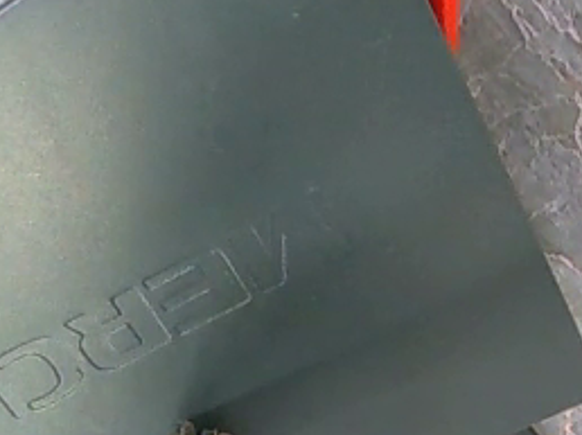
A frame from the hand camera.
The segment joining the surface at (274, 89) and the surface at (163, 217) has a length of 2.5 cm.
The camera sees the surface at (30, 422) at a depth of 14.3 cm.
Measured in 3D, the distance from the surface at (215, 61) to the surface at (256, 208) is 2.2 cm.
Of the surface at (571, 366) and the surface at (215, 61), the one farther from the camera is the surface at (571, 366).
